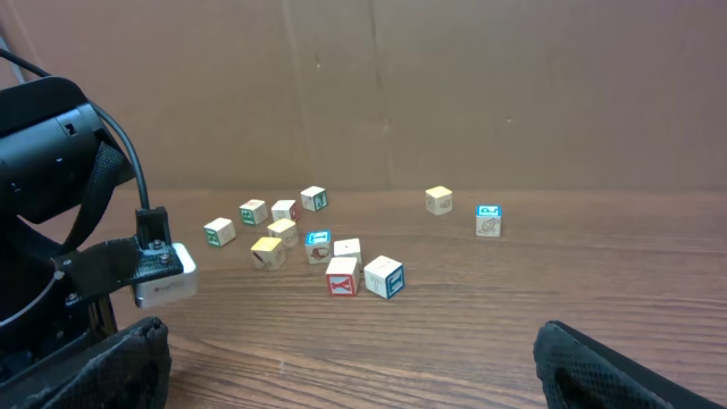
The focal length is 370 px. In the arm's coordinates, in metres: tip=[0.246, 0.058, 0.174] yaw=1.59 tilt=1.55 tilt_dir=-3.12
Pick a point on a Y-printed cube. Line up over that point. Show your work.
Y-printed cube: at (384, 268)
Spot straight below the gripper: below the picture
Offset right in the picture ≈ 0.005 m
Offset up in the picture ≈ 0.249 m
Picture right, in the arm's axes = (cos(yaw), sin(yaw)) = (cos(1.59), sin(1.59)) = (-0.019, 1.000)
Picture up, in the arm's axes = (-sin(yaw), cos(yaw)) = (-1.000, -0.019)
Move = offset right × picture right + offset up × picture up = 0.005 × (-0.019, 1.000) + 0.249 × (-1.000, -0.019) = (-0.249, 0.000) m
New position = tip + move = (0.246, 0.058) + (-0.249, 0.000) = (-0.003, 0.058) m
Length of the move = √((-0.249)² + 0.000²) = 0.249 m
Lined up to begin with (within 0.02 m)? 0.249 ≥ 0.02, so no
